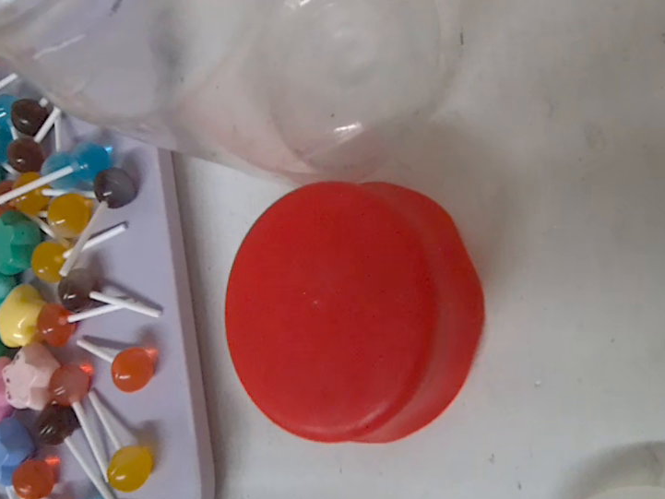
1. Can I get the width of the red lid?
7.1 cm
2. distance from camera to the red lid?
15.7 cm
